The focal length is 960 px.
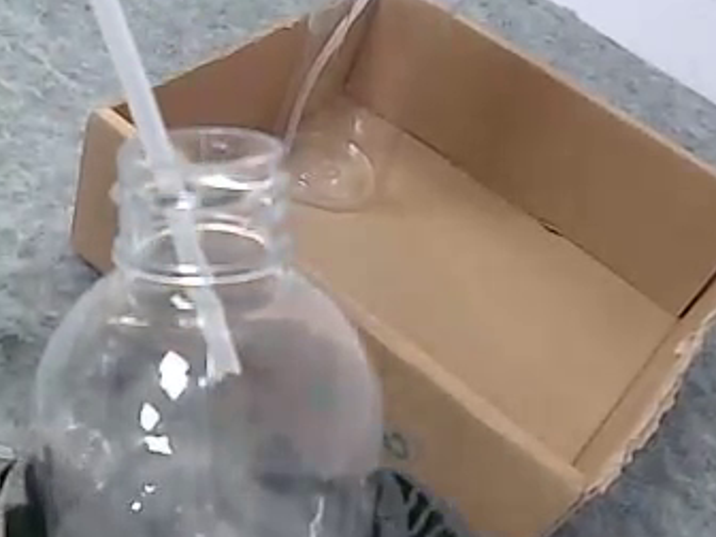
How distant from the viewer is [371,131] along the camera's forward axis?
413 millimetres

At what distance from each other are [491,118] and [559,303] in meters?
0.083

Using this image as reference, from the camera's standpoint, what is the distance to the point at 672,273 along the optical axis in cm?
39.8

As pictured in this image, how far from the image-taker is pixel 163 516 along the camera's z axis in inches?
4.56

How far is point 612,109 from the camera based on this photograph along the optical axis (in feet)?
1.272

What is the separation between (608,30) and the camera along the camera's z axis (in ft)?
1.905

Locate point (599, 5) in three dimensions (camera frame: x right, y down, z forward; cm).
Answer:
(13.7, -15.0, 57.6)

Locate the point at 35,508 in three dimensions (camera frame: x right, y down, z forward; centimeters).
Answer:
(-4.1, 3.0, 11.8)

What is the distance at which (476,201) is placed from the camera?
0.417 m

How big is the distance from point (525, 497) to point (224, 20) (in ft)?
1.027

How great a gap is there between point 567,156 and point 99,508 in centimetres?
31.6

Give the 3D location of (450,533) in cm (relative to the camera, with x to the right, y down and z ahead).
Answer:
(1.0, 3.0, 11.0)

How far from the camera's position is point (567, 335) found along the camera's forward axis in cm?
37.4

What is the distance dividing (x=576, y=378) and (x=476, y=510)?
0.395ft

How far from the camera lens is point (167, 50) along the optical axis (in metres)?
0.444

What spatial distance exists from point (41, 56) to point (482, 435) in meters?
0.255

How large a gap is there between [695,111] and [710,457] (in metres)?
0.260

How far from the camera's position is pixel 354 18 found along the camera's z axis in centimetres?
35.6
